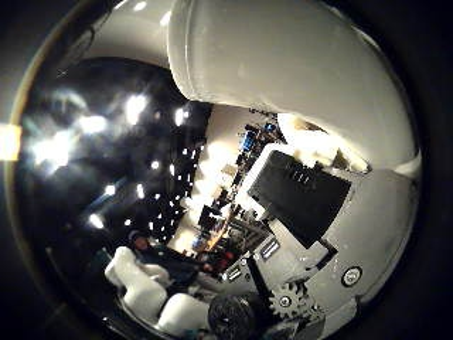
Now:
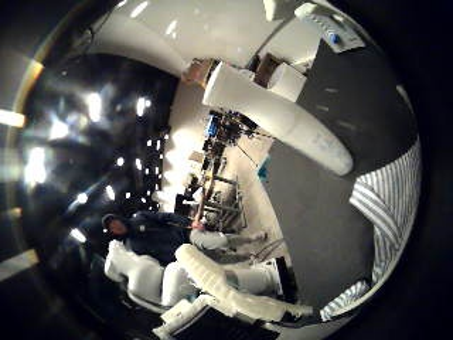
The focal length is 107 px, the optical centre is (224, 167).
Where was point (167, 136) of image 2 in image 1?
[203, 147]
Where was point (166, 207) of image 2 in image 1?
[191, 214]
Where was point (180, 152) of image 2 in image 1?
[213, 163]
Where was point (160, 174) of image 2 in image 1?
[191, 182]
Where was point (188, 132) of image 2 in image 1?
[224, 145]
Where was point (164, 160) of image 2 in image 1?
[197, 169]
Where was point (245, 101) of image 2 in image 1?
moved
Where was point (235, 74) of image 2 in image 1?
moved
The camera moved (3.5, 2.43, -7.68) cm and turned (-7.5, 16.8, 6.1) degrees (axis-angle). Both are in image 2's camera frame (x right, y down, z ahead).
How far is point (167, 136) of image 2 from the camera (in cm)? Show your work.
Same point in image 1: (203, 147)
Lens distortion: too large to triangulate
Depth ≈ 599.2 cm
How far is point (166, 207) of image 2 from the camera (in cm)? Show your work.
Same point in image 1: (191, 214)
Lens distortion: too large to triangulate
Depth ≈ 715.1 cm
